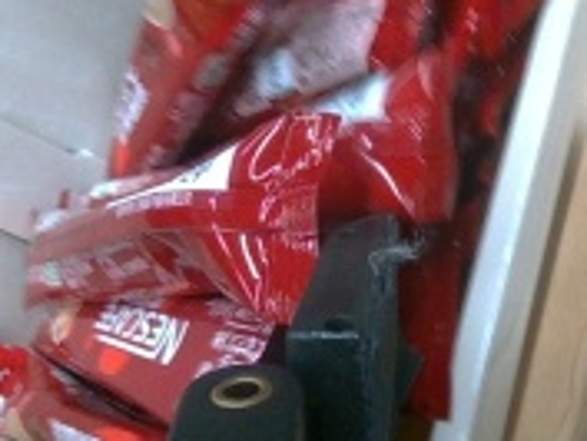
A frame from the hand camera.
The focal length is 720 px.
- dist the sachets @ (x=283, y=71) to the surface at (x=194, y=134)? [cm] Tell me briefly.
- Going straight from the sachets @ (x=283, y=71) to the surface at (x=194, y=134) covers 2.6 centimeters.
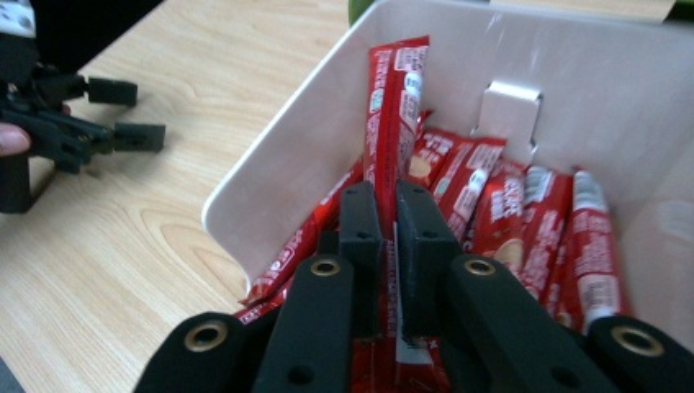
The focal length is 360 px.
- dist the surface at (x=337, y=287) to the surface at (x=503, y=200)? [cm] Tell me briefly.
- Going straight from the surface at (x=337, y=287) to the surface at (x=503, y=200) covers 11.6 centimeters.
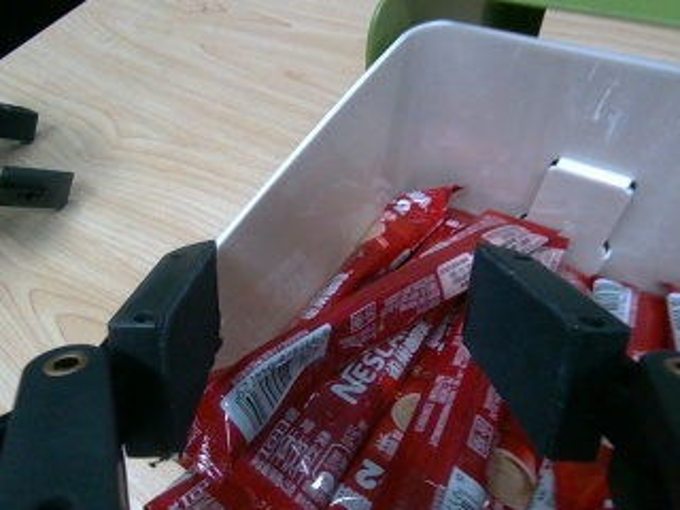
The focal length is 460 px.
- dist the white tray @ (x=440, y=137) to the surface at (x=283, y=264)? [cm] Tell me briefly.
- Going straight from the white tray @ (x=440, y=137) to the surface at (x=283, y=264) covers 8.3 centimeters.
